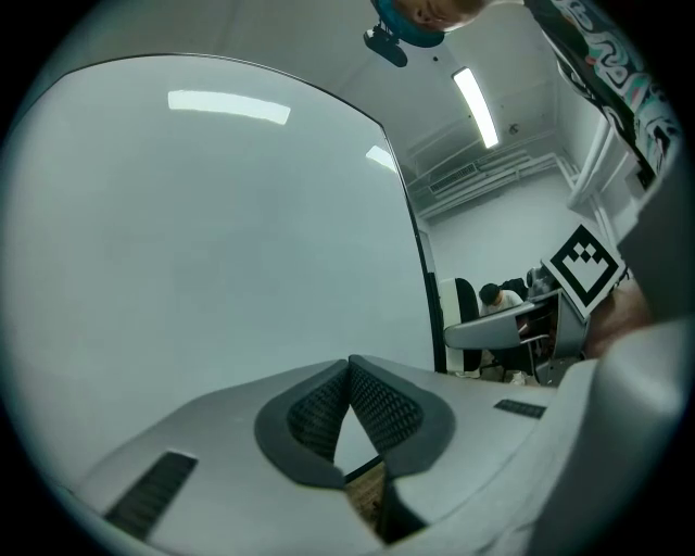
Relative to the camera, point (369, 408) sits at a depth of 7.8 cm.
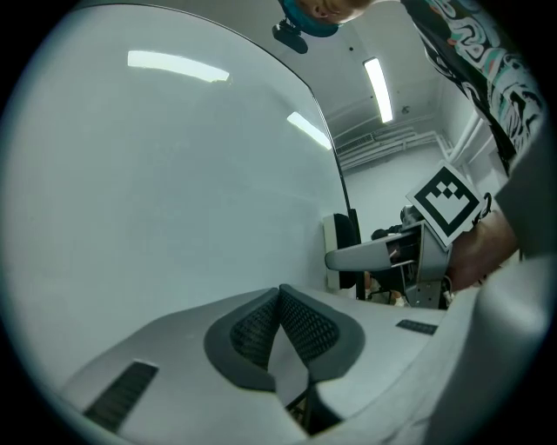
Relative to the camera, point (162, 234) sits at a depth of 6.8 cm.
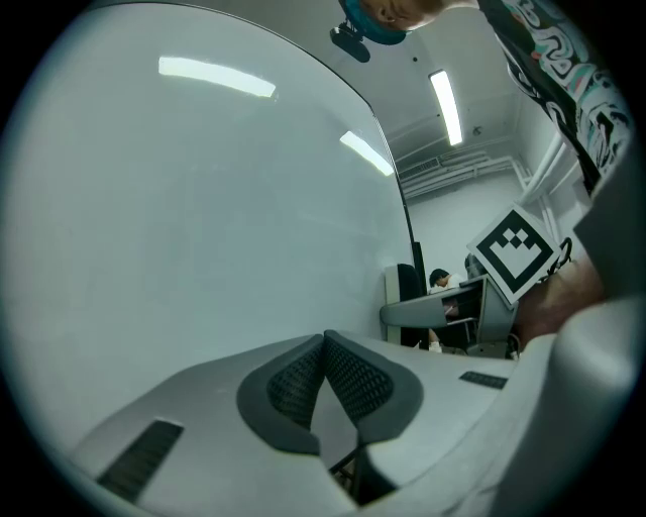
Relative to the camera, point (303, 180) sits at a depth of 13.5 cm.
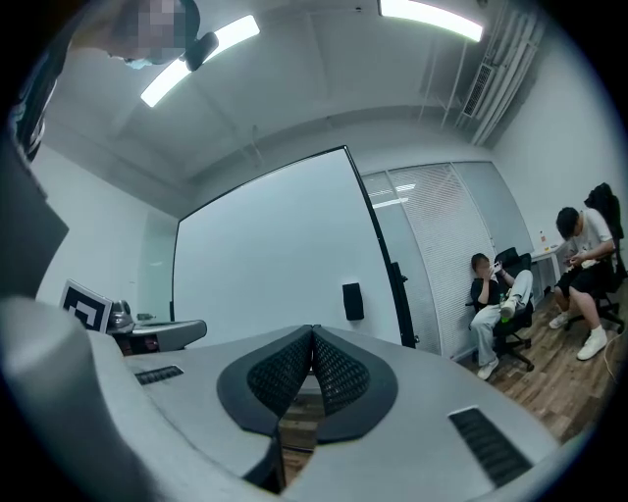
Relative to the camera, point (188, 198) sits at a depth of 217.9 cm.
